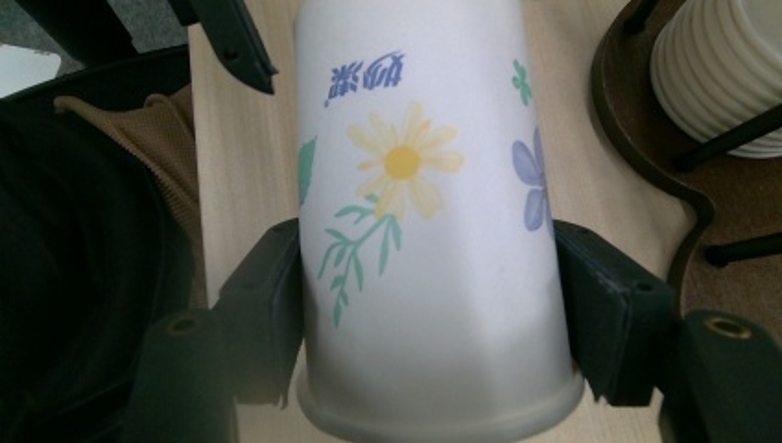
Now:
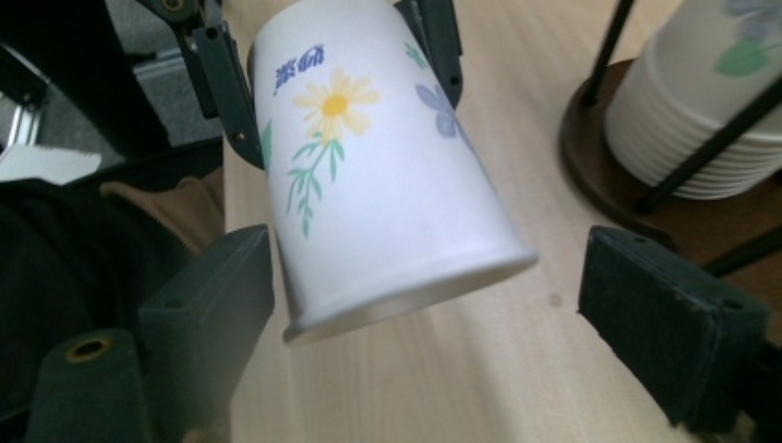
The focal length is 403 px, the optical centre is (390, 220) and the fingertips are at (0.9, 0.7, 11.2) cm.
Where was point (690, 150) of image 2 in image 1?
[762, 104]
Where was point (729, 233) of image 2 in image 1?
[774, 198]
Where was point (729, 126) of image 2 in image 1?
out of view
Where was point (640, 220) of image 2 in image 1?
[676, 179]
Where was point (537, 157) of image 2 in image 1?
[563, 95]
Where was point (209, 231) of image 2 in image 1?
[182, 159]
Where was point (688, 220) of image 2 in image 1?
[732, 182]
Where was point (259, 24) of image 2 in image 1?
out of view
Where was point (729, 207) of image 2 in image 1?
[781, 168]
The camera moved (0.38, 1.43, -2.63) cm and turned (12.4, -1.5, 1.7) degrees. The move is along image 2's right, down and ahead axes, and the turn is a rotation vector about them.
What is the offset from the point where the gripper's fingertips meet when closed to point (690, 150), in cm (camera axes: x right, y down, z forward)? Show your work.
Match in image 1: (762, 104)
Lens distortion: small
Without the rotation = (762, 104) rotated by (-12.4, 1.5, -1.7) degrees = (764, 182)
Shift in x = 764 - 690 = 74 px
Pixels from centre = 764 - 390 = 374 px
Depth = (focal length · move right - pixels from centre · move ahead) / shift = (403 · 0.38 - 374 · (-2.63)) / 74 = (153.14 - (-983.62)) / 74 = 1136.76 / 74 = 15.4 cm
Right of the camera = (x - centre x) · depth / focal length = (690 - 390) · 15.4 / 403 = 11.5 cm
Down from the camera = (y - centre y) · depth / focal length = (150 - 220) · 15.4 / 403 = -2.7 cm
From the fingertips = (right, down, depth) - fingertips = (11.5, -2.7, 15.4) - (0.9, 0.7, 11.2) = (10.6, -3.4, 4.2) cm
Between the fingers? no
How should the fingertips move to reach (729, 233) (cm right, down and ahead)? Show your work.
Match in image 1: (774, 198)
Lens distortion: small
Without the rotation = (774, 198) rotated by (-12.4, 1.5, -1.7) degrees = (799, 274)
Shift in x = 799 - 729 = 70 px
Pixels from centre = 799 - 390 = 409 px
Depth = (focal length · move right - pixels from centre · move ahead) / shift = (403 · 0.38 - 409 · (-2.63)) / 70 = (153.14 - (-1075.67)) / 70 = 1228.81 / 70 = 17.6 cm
Right of the camera ≈ 15.0 cm
Down from the camera ≈ 0.6 cm
From the fingertips = (right, down, depth) - fingertips = (15.0, 0.6, 17.6) - (0.9, 0.7, 11.2) = (14.1, -0.1, 6.4) cm
Between the fingers? no
